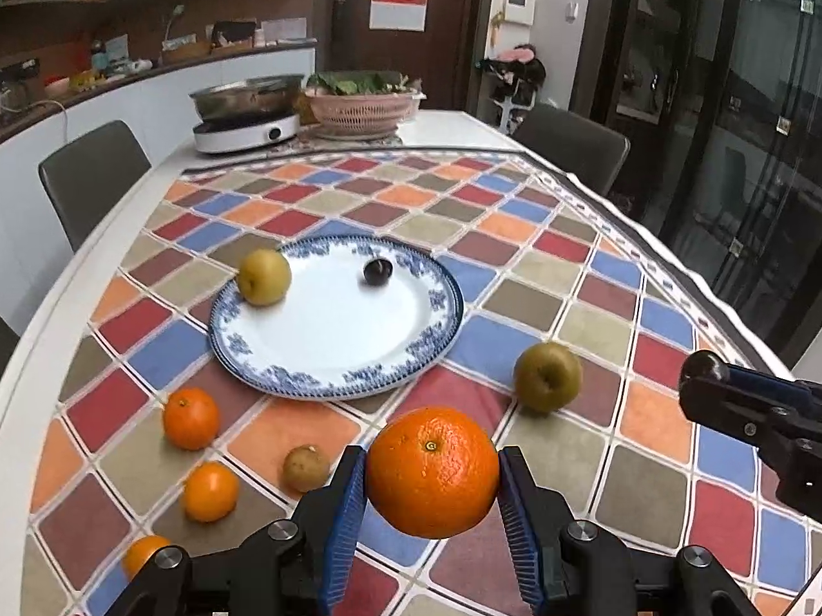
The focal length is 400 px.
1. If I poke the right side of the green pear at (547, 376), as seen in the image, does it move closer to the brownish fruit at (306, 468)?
yes
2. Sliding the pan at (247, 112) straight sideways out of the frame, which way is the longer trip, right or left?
right
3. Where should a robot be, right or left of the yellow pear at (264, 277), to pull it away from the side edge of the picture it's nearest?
right
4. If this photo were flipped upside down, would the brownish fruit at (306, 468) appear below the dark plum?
no
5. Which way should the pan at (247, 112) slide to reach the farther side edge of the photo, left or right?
right
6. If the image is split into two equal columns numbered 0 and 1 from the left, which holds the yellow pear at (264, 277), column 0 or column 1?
column 0
